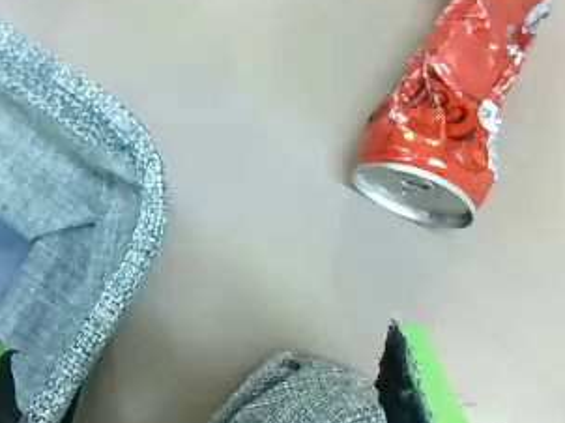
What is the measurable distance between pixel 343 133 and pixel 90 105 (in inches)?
5.53

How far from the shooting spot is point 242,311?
265 mm

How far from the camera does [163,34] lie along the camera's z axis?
0.861 feet

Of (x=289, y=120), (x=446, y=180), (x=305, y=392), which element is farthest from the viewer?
(x=289, y=120)

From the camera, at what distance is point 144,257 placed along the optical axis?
0.521 ft

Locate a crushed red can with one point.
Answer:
(455, 81)

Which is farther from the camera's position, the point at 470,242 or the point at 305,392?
the point at 470,242

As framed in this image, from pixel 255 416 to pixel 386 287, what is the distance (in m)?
0.093

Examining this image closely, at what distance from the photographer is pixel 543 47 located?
31.9 cm

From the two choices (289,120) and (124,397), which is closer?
(124,397)

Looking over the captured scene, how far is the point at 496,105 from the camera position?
0.877ft

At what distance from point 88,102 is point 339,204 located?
14.0cm

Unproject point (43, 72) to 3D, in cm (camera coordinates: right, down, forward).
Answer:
(-6.0, -3.5, 16.1)

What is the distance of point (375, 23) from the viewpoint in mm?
291

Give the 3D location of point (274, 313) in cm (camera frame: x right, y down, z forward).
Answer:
(-0.3, 4.1, 26.8)

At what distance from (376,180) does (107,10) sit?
0.420 feet

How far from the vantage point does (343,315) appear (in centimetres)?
27.7

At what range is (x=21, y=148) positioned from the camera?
222 mm
